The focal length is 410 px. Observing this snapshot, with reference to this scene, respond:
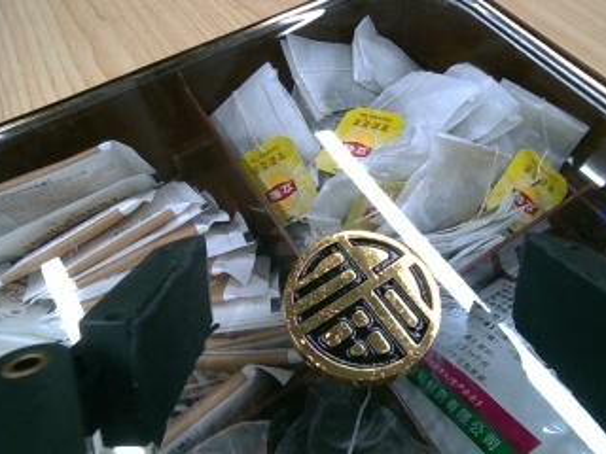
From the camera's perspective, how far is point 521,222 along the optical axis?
12.7 centimetres

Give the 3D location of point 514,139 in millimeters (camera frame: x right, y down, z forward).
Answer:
(85, -35, 160)

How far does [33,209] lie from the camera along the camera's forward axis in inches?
6.10

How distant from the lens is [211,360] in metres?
0.112

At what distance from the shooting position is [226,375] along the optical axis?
0.360 feet

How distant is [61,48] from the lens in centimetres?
26.8

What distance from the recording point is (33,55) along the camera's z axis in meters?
0.265

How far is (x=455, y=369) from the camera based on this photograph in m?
0.127

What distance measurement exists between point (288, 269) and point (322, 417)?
0.147ft

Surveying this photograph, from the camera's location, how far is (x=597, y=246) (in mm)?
164

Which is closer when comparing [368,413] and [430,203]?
[368,413]

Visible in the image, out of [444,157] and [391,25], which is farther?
[391,25]

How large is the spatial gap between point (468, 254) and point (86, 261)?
0.421 ft

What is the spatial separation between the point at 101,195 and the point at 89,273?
0.028m

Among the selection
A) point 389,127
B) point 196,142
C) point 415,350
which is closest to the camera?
point 415,350

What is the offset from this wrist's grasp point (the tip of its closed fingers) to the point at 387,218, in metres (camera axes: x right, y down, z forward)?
(0.013, -0.009, 0.027)

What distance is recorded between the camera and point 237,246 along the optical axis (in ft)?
0.470

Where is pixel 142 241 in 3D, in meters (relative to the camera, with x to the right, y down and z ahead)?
(-0.057, 0.005, 0.151)

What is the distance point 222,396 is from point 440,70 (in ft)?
0.572

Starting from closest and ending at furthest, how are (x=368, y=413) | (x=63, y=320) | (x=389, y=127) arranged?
(x=368, y=413) < (x=63, y=320) < (x=389, y=127)

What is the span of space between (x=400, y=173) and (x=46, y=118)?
126 millimetres

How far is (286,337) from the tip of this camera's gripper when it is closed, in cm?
3.1

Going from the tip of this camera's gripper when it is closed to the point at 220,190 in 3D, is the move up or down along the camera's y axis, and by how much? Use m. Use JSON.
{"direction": "up", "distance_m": 0.022}

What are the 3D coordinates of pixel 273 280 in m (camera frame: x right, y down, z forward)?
(-0.009, 0.018, 0.135)

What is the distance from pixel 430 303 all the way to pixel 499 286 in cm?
8.5

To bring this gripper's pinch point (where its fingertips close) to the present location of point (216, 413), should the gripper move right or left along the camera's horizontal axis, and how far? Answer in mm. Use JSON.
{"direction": "left", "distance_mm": 37}

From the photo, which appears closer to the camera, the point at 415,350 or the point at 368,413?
the point at 415,350
